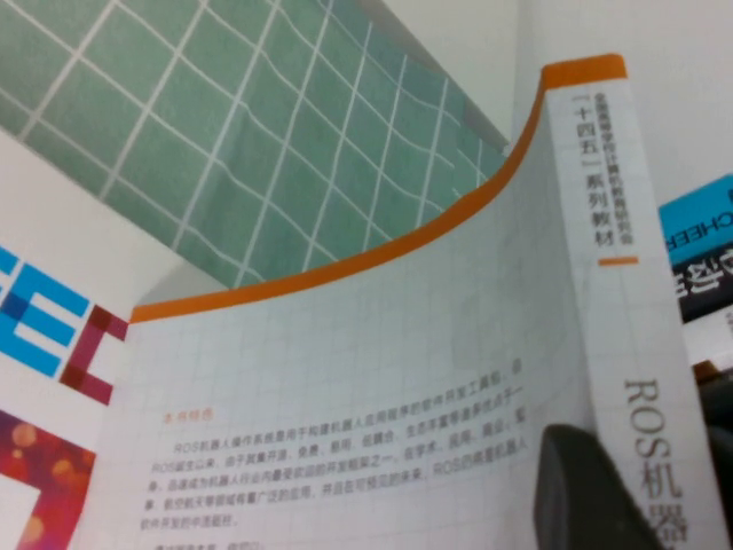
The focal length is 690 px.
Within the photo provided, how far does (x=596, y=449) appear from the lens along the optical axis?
10.1 cm

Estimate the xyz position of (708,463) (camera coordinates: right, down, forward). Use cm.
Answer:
(5.2, 2.7, 10.4)

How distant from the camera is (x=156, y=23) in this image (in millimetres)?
392

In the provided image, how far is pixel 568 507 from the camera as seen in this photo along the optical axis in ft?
0.281

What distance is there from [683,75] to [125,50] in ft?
1.273

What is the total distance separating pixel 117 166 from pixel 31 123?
1.67 inches

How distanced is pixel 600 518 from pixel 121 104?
332 mm

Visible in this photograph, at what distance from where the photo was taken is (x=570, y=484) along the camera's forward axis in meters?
0.091

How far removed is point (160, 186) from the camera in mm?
357

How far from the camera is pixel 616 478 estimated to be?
93 mm

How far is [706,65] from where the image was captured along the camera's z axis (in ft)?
1.637

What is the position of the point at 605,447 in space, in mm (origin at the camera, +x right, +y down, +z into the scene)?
(37, 25, 104)

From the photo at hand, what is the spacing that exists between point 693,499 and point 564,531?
39 mm

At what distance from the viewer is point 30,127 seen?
12.27 inches

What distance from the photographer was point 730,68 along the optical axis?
1.597 feet

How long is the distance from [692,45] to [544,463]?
1.635ft

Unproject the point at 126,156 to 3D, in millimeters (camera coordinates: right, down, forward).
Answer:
(-115, -63, 347)
